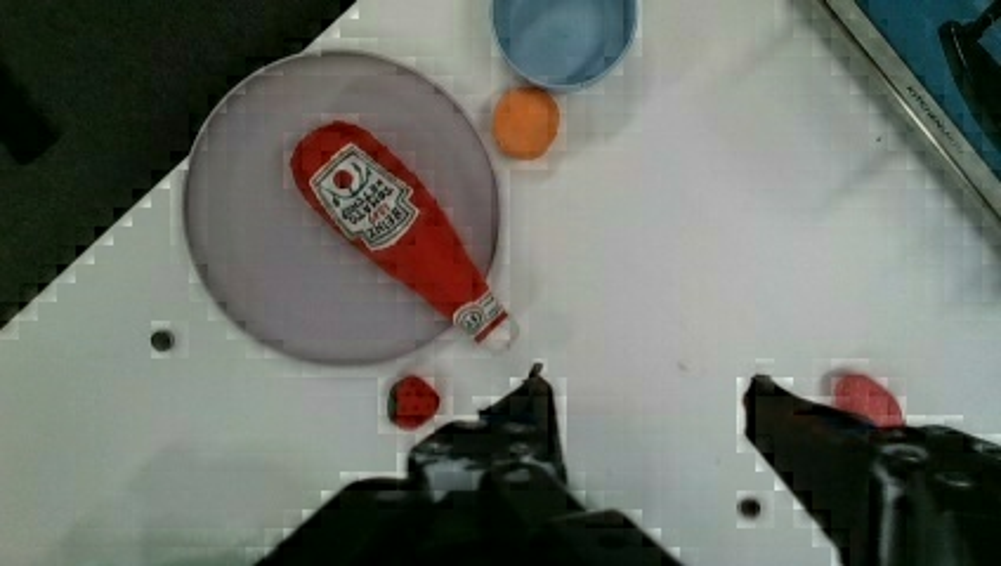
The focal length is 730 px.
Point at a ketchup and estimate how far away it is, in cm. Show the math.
Position in the image: (369, 196)
Edge pixels: (308, 135), (511, 339)
Size in the image = sqrt((511 - 308)**2 + (339 - 135)**2) = 288 px
Real size ~ 22.2 cm
Distance = focal length * real size / size in the image = 730 * 22.2 / 288 = 56.3 cm
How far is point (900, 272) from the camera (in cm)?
61.1
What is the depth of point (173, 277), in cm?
58.0
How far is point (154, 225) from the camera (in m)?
0.57
